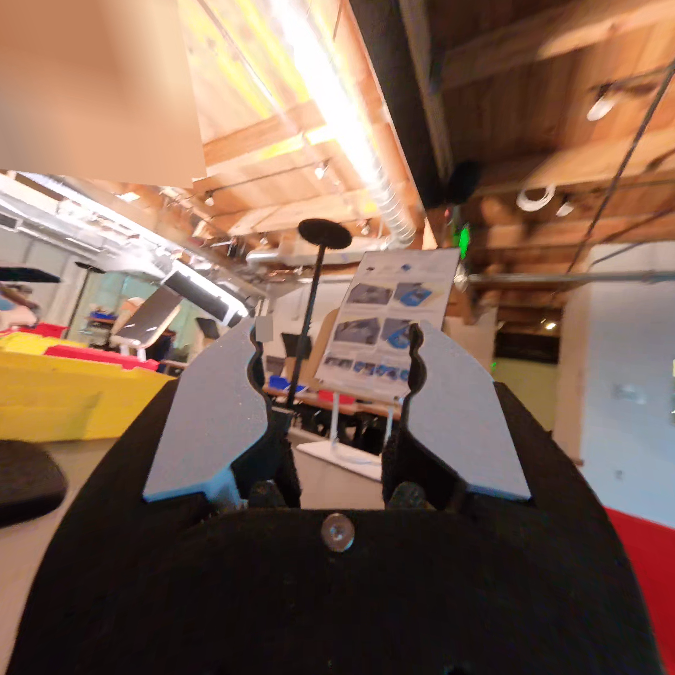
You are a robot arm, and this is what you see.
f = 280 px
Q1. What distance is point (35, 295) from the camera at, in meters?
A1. Roughly 4.7 m

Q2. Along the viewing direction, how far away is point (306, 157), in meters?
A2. Roughly 3.5 m

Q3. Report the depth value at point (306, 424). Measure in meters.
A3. Roughly 2.2 m

